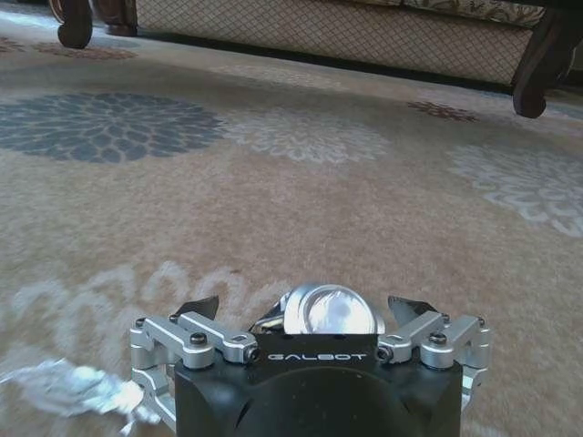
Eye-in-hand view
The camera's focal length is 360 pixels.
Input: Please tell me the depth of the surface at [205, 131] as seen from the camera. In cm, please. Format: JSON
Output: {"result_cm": 62.1}
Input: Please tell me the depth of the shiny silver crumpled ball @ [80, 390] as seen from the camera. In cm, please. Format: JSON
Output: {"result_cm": 19.3}
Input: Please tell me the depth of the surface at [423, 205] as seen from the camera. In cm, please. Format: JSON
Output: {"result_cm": 47.5}
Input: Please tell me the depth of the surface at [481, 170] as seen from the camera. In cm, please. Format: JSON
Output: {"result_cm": 62.7}
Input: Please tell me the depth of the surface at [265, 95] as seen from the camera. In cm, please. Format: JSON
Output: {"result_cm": 92.3}
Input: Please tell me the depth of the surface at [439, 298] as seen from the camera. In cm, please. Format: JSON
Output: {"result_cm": 31.7}
